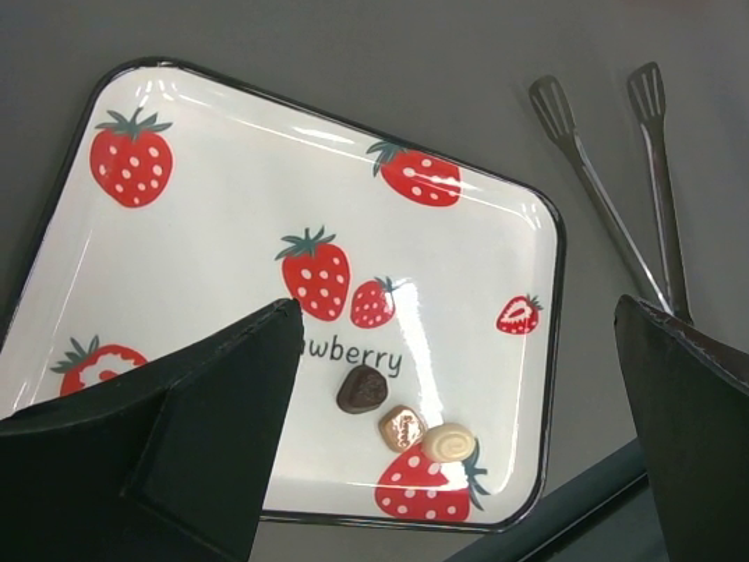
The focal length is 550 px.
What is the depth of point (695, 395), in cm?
9.8
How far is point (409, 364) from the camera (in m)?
0.391
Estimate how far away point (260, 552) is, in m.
0.325
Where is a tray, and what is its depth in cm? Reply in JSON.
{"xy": [236, 226], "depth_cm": 35.7}
